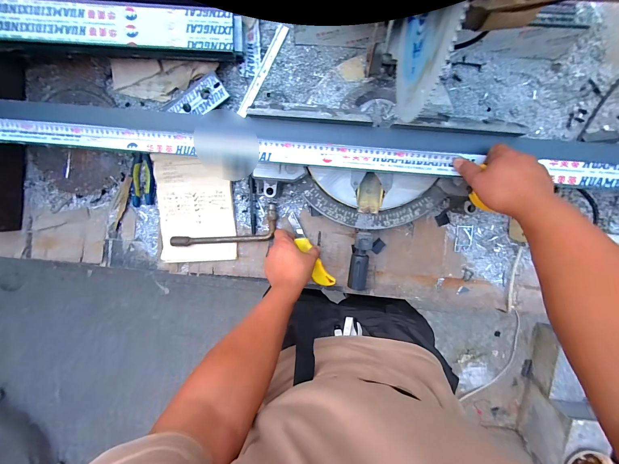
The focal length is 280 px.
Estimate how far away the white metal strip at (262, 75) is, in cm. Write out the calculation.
Opposite edges: (285, 24), (240, 116)
Real size across the view ~ 22.2 cm
Size in pixels = sqrt((285 - 240)**2 + (116 - 24)**2) = 102 px
Distance = focal length * real size / size in pixels = 280 * 22.2 / 102 = 60.9 cm
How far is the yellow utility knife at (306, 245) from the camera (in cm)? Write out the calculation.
Opposite edges: (288, 215), (332, 286)
Real size across the view ~ 18.9 cm
Size in pixels = sqrt((332 - 288)**2 + (286 - 215)**2) = 84 px
Distance = focal length * real size / size in pixels = 280 * 18.9 / 84 = 63.0 cm
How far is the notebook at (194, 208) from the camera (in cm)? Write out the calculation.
Opposite edges: (194, 157), (194, 262)
Real size across the view ~ 24.4 cm
Size in pixels = 262 - 157 = 105 px
Distance = focal length * real size / size in pixels = 280 * 24.4 / 105 = 65.1 cm
